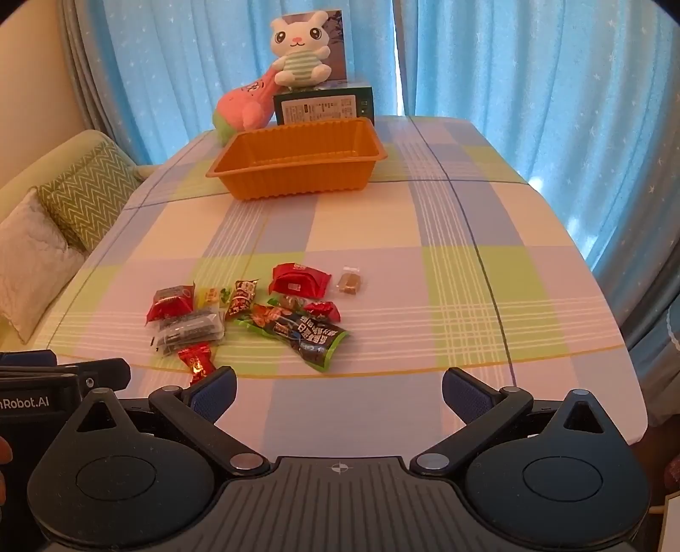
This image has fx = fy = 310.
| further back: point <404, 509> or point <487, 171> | point <487, 171> |
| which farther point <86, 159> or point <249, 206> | point <86, 159> |
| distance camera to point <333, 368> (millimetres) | 280 |
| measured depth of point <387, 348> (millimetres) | 289 |
